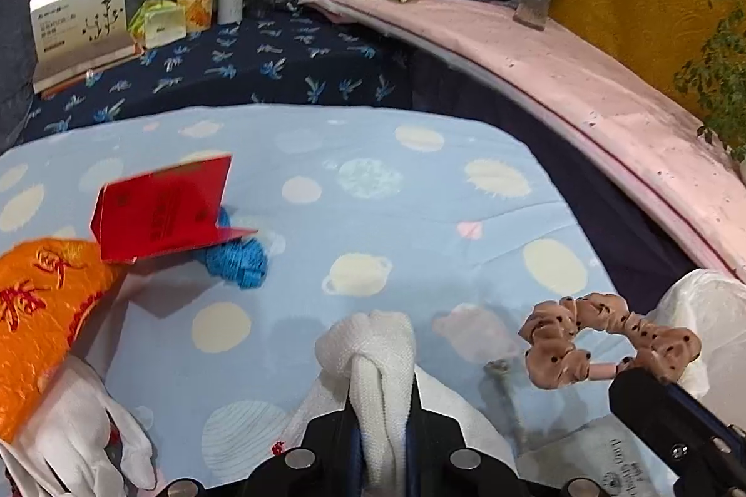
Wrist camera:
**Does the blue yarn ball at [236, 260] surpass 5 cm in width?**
no

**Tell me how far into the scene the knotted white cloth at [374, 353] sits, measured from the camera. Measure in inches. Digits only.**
4.0

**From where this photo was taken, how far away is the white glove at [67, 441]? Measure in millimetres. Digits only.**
110

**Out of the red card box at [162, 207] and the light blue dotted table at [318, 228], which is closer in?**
red card box

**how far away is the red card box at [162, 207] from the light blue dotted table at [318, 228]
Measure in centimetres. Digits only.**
10.5

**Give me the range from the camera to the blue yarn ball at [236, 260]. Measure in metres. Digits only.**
0.208

